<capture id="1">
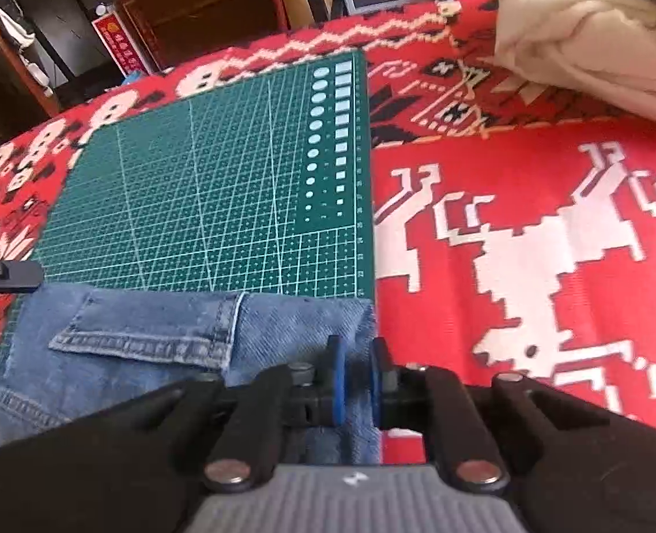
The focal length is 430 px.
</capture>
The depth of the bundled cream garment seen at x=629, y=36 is 16.4 cm.
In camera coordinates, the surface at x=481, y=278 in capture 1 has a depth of 19.3 cm.
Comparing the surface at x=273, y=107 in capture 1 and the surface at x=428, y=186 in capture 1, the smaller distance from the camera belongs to the surface at x=428, y=186 in capture 1.
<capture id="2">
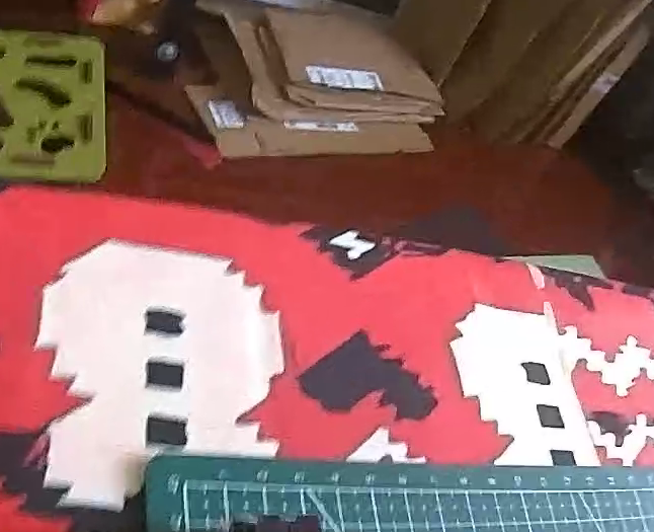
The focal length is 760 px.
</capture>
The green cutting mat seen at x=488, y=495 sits 21.1 cm from the camera.
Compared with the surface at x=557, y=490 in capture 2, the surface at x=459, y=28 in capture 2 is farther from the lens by 108.1 cm.
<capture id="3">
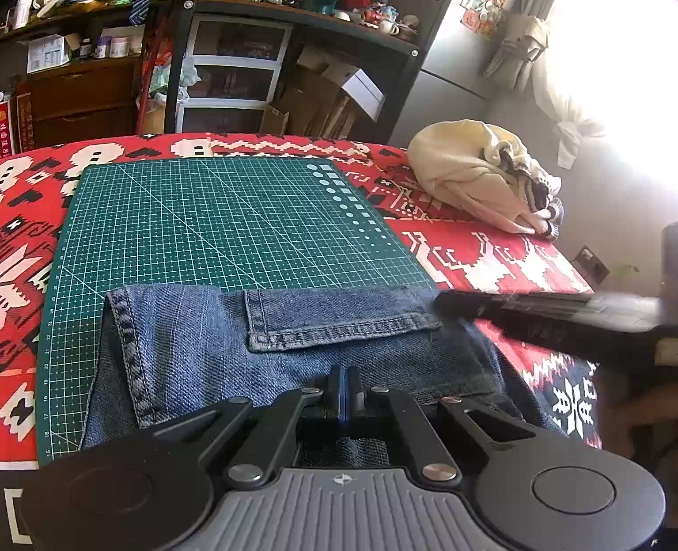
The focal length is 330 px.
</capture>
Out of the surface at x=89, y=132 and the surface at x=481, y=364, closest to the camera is the surface at x=481, y=364.
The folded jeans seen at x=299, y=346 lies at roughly 16.1 cm from the camera.
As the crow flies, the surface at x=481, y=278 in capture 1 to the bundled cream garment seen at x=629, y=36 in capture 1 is 16.0 cm.
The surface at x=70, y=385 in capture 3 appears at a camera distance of 12.5 cm.
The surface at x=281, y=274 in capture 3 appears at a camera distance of 23.7 cm.
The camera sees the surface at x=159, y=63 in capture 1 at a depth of 150.3 cm.
